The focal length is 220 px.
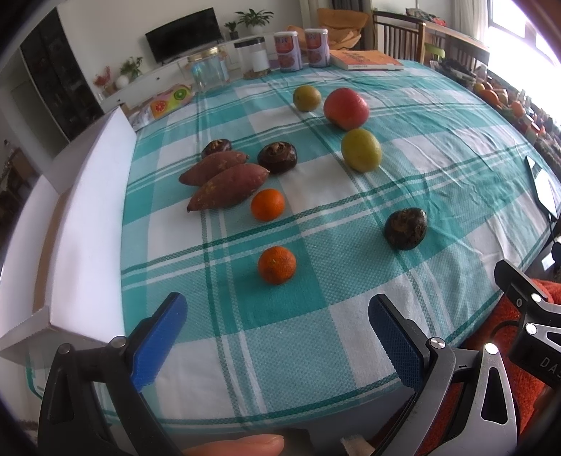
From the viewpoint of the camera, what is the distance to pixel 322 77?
45.5 centimetres

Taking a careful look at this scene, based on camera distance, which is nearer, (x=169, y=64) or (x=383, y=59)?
(x=383, y=59)

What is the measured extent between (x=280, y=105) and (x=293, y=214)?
263mm

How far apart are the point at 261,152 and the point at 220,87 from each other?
385 millimetres

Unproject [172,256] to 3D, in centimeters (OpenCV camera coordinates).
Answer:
(-11.9, 3.1, 22.5)

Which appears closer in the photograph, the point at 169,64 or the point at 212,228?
the point at 212,228

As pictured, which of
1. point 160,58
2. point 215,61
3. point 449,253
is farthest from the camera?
point 160,58

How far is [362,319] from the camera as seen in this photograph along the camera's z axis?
16.3 centimetres

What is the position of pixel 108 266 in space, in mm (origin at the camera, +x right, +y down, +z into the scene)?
(-200, 43, 199)

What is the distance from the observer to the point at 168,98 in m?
0.447

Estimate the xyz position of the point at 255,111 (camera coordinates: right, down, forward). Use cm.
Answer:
(-4.7, -22.2, 37.9)

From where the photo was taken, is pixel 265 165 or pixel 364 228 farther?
pixel 265 165

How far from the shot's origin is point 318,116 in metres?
0.336

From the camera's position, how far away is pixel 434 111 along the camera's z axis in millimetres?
329

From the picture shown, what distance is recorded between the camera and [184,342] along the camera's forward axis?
17.2 centimetres

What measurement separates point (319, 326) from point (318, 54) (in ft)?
2.103

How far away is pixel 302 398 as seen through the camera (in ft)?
0.442

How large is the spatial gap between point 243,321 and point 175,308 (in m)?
0.091

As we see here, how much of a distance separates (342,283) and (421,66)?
0.846 metres

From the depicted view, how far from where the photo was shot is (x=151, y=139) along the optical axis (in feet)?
1.314

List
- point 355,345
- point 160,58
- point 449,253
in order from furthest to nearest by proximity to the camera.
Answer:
point 160,58
point 449,253
point 355,345

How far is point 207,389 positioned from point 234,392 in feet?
0.082

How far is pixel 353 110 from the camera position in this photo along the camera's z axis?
26.4cm
